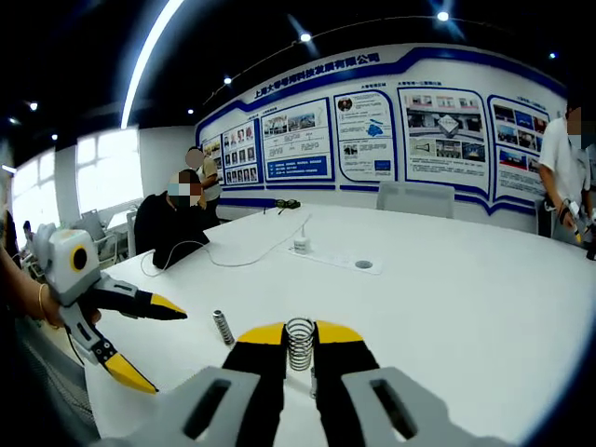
The camera sees the point at (221, 261) at a depth of 0.50 metres.
The estimated depth of the point at (265, 255) from the camera is 0.52 metres.
The camera is separated from the point at (331, 132) by 2.11 metres.
The direct distance between the point at (411, 149) and the point at (265, 255) works out to 1.88 metres.
Ranking the point at (394, 264) and the point at (348, 181) by depth, the farther comes out as the point at (348, 181).
The point at (411, 149) is at a depth of 1.64 metres.
The point at (221, 261) lies at a distance from the point at (394, 264) of about 0.45 metres.
